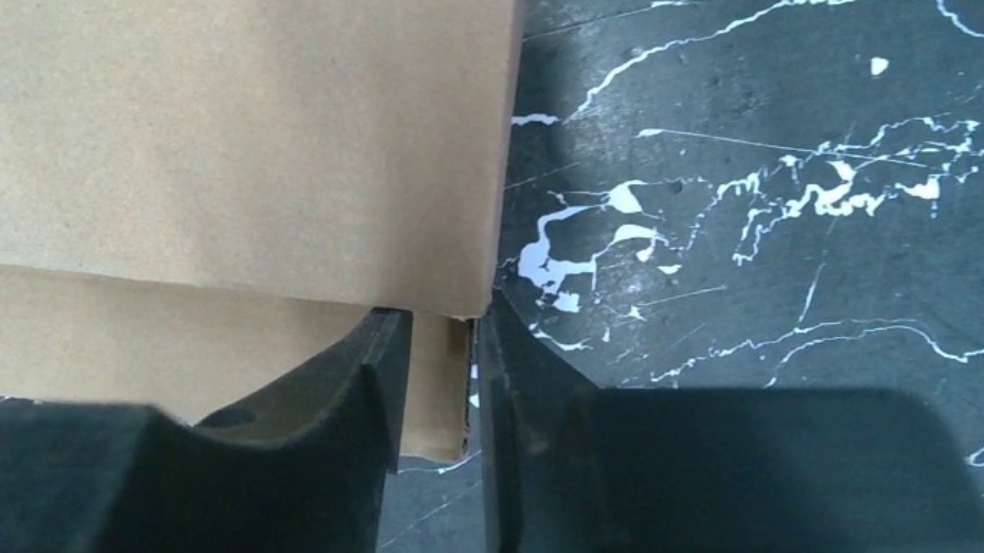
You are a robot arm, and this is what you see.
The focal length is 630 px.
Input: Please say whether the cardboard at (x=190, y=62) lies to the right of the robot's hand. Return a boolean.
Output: false
